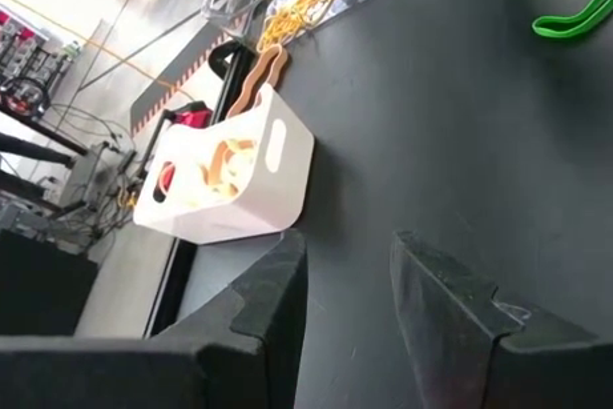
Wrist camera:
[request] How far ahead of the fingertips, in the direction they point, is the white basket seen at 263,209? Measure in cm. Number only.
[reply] 27.6
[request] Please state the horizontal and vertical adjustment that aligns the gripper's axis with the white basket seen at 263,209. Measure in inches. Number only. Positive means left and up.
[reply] 2.2, -4.6
